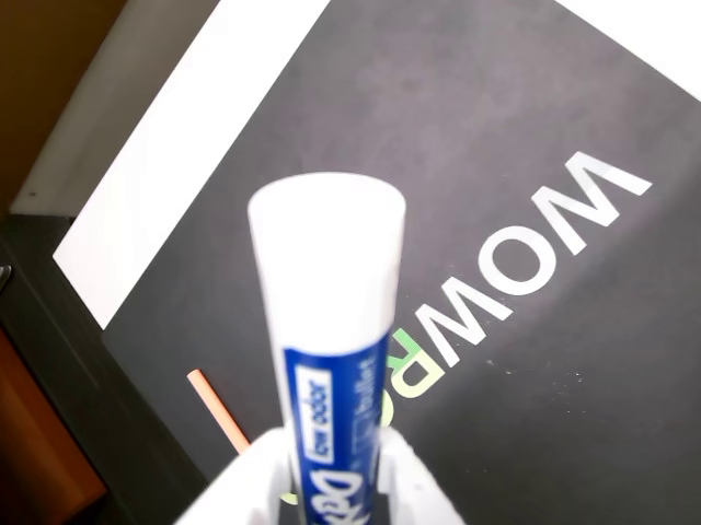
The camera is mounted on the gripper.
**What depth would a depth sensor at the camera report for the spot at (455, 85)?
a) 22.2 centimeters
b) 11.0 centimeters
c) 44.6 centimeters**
a

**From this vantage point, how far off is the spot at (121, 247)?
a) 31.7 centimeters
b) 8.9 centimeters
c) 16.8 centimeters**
a

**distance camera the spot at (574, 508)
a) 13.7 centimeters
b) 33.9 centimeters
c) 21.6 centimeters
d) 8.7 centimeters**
c

